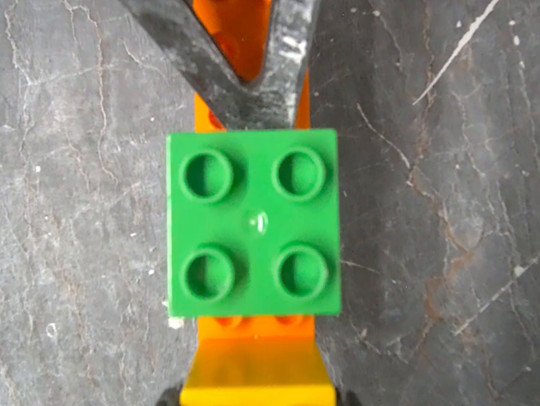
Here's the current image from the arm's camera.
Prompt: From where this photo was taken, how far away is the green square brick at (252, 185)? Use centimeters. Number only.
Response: 8.4

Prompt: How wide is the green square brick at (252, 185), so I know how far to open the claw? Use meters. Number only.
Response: 0.034

